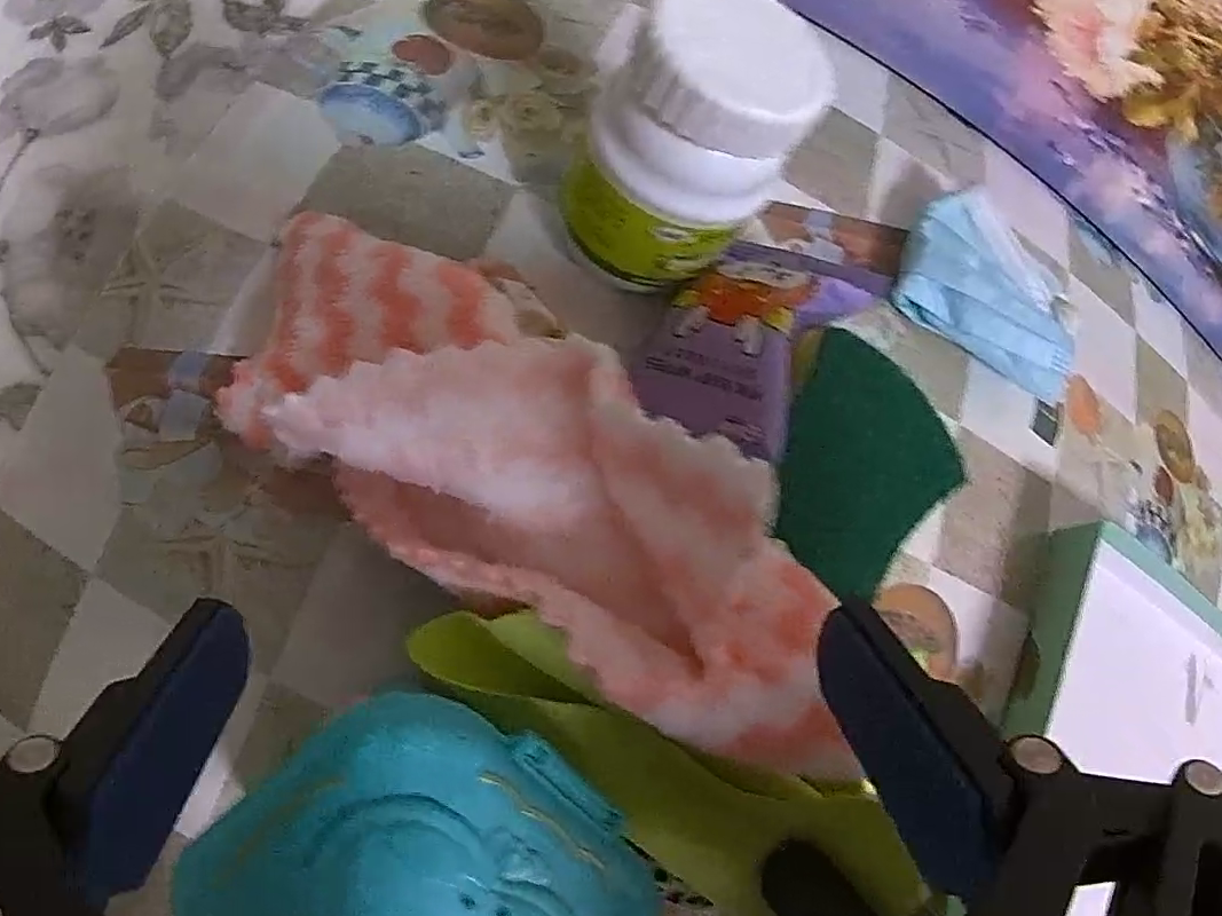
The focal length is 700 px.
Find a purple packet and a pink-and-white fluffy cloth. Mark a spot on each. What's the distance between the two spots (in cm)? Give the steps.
Purple packet: pixel (711, 369), depth: about 20.2 cm
Pink-and-white fluffy cloth: pixel (495, 456), depth: about 15.3 cm
Difference in the image plane: about 6.5 cm
Depth difference = 20.2 - 15.3 = 4.9 cm
Straight-line distance = sqrt(difference in the image plane^2 + depth difference^2) = sqrt(6.5^2 + 4.9^2) = 8.1 cm
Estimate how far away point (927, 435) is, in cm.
21.2
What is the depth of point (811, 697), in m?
0.114
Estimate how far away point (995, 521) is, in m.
0.240
